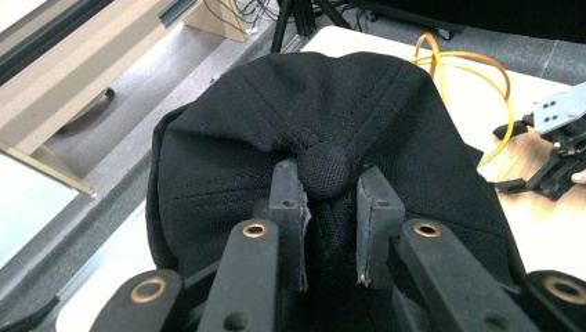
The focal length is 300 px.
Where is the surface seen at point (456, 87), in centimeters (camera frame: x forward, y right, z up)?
(54.1, 29.6, 14.2)

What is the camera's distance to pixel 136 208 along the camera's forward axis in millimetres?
1322

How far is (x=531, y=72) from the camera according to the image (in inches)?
49.59

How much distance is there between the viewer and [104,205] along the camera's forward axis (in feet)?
4.475

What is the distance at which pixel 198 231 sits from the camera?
107 millimetres

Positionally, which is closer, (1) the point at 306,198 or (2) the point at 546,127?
(1) the point at 306,198

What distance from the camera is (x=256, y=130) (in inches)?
4.35

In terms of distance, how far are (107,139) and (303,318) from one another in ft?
5.919

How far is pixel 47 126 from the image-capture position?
117.8 cm

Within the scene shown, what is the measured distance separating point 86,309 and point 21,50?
0.730 m

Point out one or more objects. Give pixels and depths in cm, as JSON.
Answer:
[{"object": "round top button", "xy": [328, 172], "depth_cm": 9.4}]

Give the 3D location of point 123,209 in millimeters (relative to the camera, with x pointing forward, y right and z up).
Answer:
(1331, -756, -193)

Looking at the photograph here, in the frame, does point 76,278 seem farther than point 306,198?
Yes

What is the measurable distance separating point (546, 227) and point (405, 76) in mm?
413

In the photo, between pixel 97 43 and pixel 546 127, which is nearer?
pixel 546 127

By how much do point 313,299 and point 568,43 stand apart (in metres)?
1.774

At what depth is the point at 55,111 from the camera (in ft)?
3.866

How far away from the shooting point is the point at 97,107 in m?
1.739
